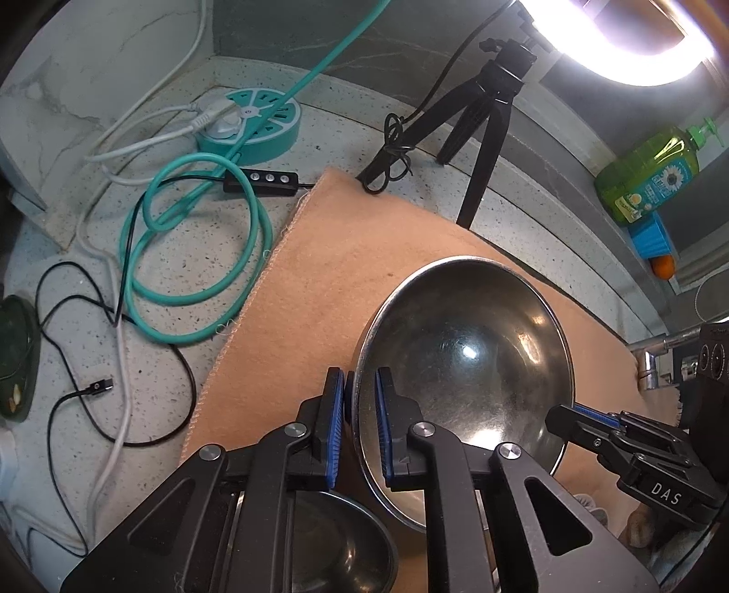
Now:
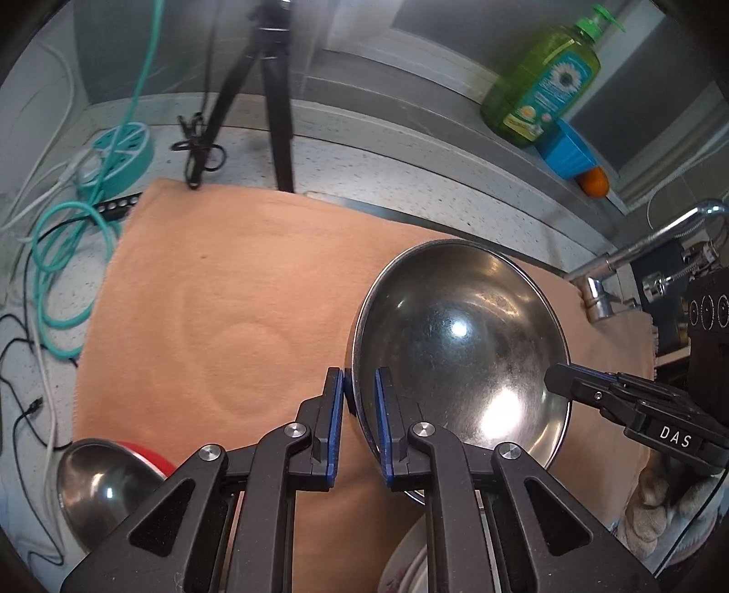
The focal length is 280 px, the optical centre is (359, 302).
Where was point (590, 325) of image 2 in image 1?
[638, 393]
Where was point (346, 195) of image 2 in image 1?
[490, 239]
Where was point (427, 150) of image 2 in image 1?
[552, 211]
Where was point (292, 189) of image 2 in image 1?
[468, 227]
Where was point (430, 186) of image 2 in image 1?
[547, 245]
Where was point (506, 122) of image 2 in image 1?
[617, 202]
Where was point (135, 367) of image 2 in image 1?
[299, 380]
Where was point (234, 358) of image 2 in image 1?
hidden
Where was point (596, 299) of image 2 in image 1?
[648, 372]
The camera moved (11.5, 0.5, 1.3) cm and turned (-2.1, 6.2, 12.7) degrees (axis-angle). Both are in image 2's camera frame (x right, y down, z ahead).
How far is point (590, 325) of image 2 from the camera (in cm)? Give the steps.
Match in image 1: (638, 393)
Lens distortion: too large to triangulate
Depth ≈ 30.6 cm
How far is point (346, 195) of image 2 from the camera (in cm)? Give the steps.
Match in image 1: (490, 239)
Lens distortion: too large to triangulate
Depth ≈ 29.4 cm
